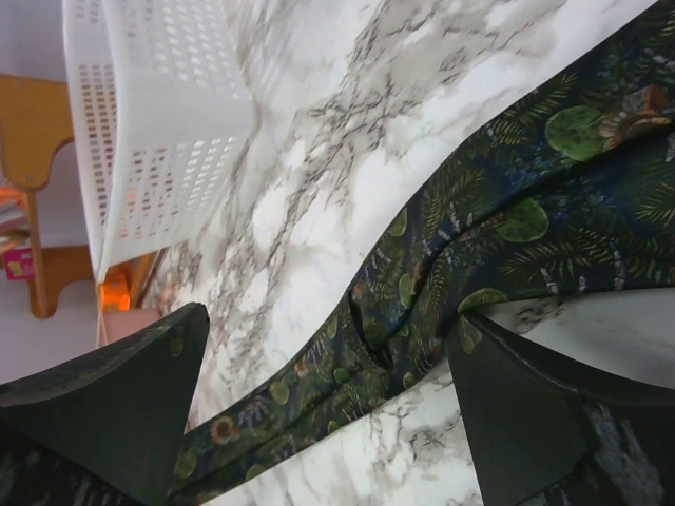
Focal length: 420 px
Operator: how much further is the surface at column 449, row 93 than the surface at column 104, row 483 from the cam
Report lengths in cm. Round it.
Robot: around 9 cm
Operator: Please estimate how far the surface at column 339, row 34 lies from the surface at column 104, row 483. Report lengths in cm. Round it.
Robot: around 23 cm
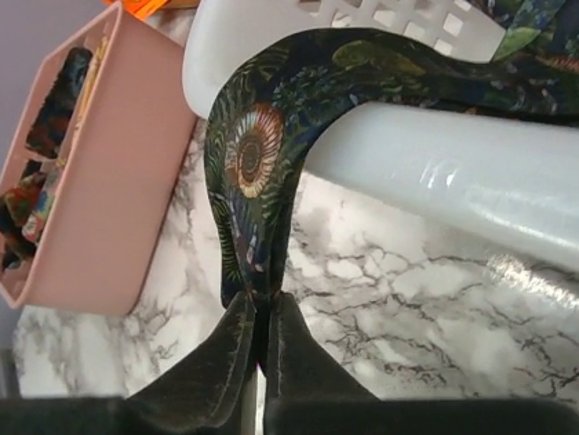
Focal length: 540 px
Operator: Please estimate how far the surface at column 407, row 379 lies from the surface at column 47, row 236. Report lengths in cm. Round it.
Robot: around 27 cm
